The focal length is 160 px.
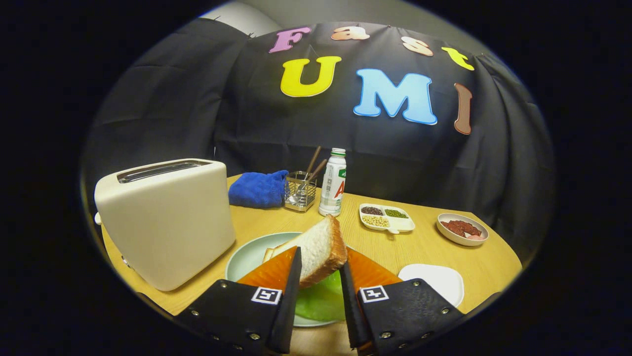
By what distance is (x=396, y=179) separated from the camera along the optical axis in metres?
0.62

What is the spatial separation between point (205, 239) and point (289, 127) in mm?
645

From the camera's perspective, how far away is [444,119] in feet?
1.60

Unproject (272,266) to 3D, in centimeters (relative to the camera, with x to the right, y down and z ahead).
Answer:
(-3.5, 6.8, 9.9)

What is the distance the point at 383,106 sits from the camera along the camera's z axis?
55.7 centimetres

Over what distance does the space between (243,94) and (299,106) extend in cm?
40.0

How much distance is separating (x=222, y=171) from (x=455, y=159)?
81.1 cm

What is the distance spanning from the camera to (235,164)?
2.663 feet

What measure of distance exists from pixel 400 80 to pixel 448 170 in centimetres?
49.8

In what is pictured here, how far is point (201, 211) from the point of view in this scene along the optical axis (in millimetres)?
165

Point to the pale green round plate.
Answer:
[247,257]

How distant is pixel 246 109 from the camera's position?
72.6cm

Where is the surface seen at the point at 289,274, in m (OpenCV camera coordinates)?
(-0.021, 0.068, 0.090)

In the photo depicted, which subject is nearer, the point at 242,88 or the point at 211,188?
the point at 211,188

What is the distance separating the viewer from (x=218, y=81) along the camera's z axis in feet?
2.19

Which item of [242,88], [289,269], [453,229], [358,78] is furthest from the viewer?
[242,88]

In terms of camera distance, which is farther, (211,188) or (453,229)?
(453,229)

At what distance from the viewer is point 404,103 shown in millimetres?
524
